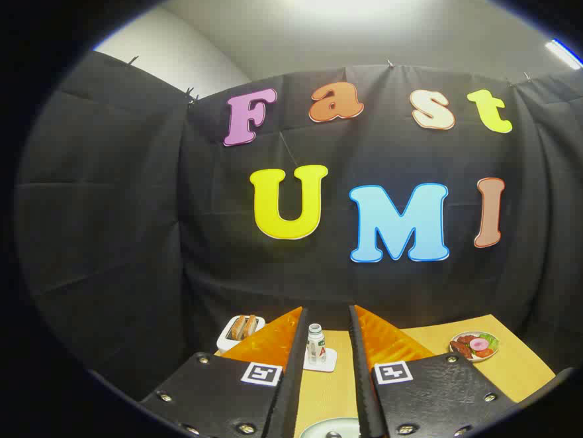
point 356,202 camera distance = 27.0 inches.
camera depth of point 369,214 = 26.3 inches.
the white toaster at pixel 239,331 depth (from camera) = 20.9 inches.
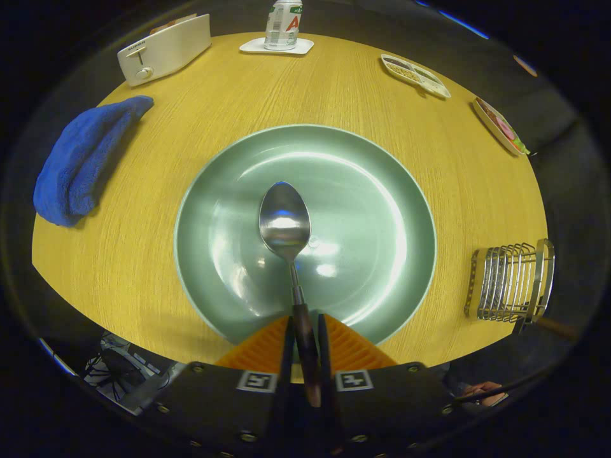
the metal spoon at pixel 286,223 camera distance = 5.8 inches.
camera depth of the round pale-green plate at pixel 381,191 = 6.7 inches.
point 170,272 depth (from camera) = 5.4 inches.
